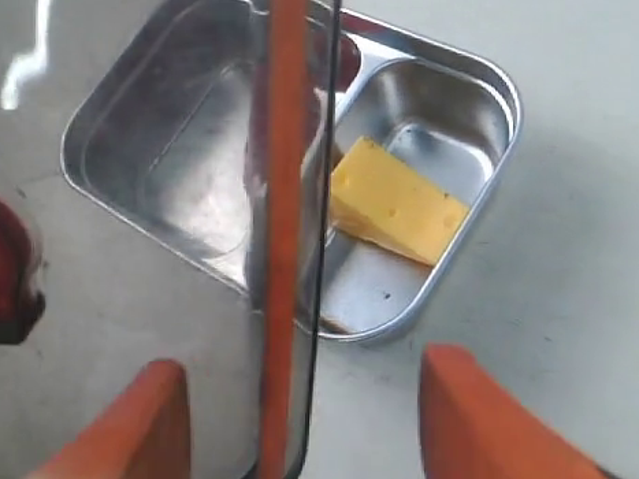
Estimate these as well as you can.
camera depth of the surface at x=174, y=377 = 0.11 m.
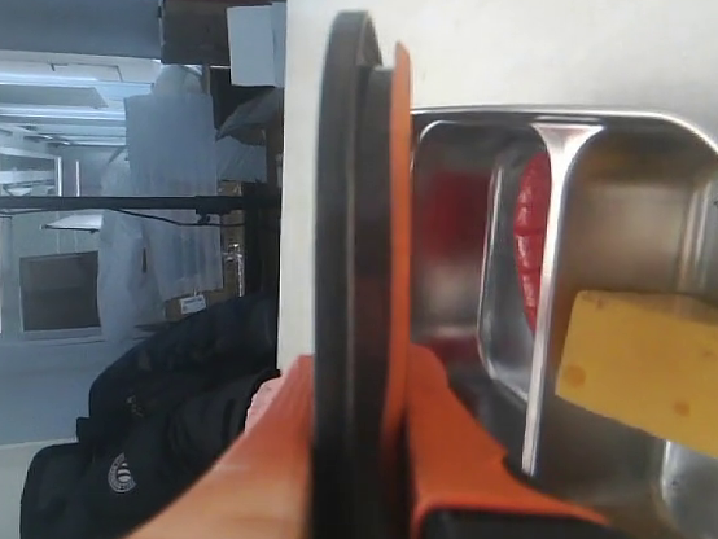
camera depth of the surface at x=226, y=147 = 1.96 m.
